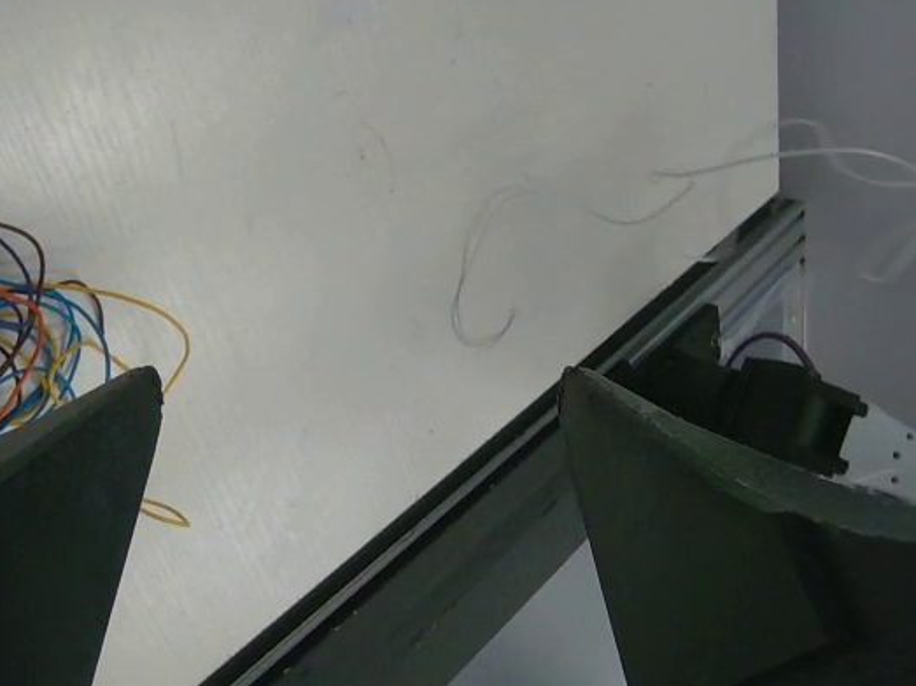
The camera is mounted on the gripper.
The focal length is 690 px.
Measured from the fingertips, the black rail at column 501, row 503 is 40.3 cm away.
